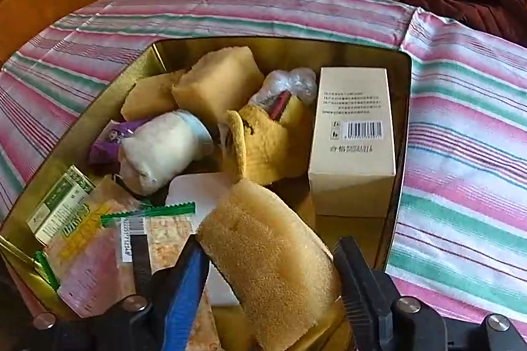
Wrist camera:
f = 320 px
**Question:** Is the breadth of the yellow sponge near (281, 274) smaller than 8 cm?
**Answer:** yep

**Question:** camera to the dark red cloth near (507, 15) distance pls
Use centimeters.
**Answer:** 36.4 cm

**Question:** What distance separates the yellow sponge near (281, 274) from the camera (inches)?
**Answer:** 3.7 in

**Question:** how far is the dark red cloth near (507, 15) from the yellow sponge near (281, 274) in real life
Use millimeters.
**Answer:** 537 mm

